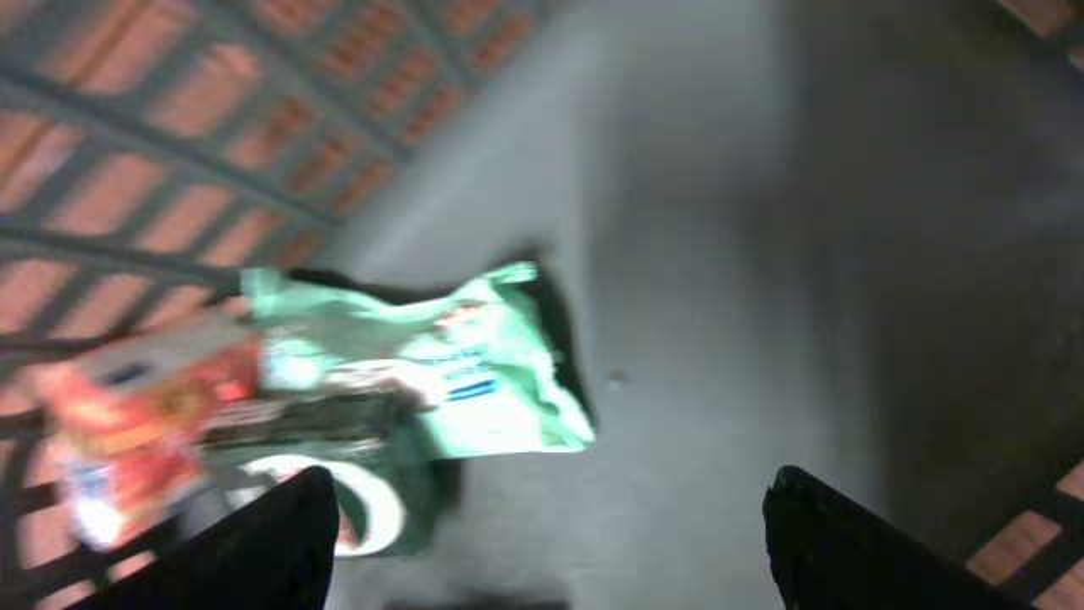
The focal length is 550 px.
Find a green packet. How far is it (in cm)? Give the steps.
Pixel: (458, 349)
Edges: (261, 365), (553, 358)
Apparent span = √((553 - 261)² + (365 - 358)²) = 292 px
Physical span ≈ 9.9 cm
Distance = focal length · physical span / apparent span = 550 · 9.9 / 292 = 18.6 cm
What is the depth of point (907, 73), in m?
0.20
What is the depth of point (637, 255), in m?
0.21
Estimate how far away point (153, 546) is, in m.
0.21
